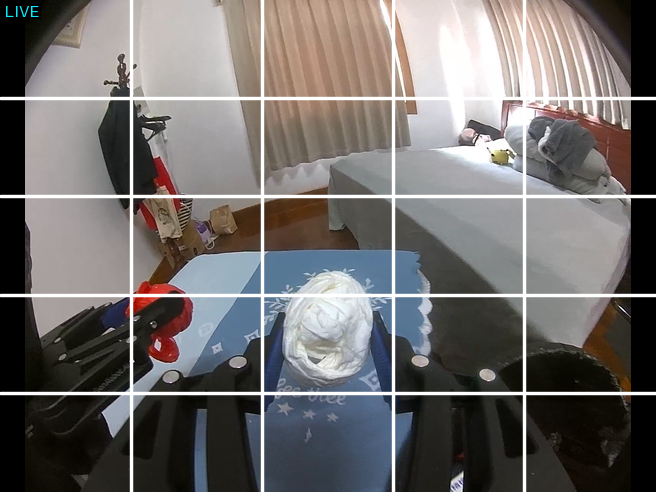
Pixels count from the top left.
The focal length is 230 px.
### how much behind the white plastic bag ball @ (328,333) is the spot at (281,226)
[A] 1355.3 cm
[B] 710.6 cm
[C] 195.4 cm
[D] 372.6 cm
C

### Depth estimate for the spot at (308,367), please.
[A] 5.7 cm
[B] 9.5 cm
B

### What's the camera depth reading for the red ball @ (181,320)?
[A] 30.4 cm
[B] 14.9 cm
B

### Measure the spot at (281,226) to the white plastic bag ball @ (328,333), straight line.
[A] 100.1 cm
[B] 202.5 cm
B

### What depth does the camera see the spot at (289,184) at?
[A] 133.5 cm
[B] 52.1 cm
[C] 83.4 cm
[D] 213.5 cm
D

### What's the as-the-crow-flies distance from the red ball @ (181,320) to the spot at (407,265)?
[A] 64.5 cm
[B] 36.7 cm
B

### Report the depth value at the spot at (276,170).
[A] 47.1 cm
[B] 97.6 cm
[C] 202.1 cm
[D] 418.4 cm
C

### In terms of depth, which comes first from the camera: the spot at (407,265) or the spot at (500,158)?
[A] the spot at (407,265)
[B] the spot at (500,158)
A

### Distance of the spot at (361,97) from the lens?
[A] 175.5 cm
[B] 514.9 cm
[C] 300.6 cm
A

